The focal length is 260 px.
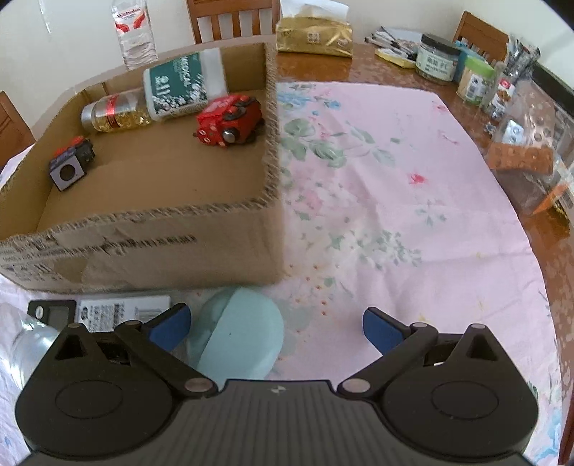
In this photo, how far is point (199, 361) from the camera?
0.366 feet

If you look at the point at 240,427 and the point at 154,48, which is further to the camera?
the point at 154,48

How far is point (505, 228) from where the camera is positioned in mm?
178

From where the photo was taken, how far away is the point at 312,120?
0.253 metres

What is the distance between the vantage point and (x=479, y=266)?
0.163 meters

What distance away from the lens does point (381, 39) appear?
411mm

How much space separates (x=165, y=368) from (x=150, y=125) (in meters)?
0.268

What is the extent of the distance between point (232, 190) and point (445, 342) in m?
0.160

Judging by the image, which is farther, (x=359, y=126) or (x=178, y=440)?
(x=359, y=126)

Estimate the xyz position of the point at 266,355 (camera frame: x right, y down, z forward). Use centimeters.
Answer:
(-0.5, 5.0, 11.5)

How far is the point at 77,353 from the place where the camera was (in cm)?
6.8

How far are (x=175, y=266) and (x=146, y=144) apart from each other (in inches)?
6.51

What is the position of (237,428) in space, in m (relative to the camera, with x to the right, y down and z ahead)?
(-0.008, 0.035, 0.043)

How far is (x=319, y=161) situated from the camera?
220mm

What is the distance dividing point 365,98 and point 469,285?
0.808 feet

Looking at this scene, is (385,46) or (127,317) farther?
(385,46)

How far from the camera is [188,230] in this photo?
0.105 m
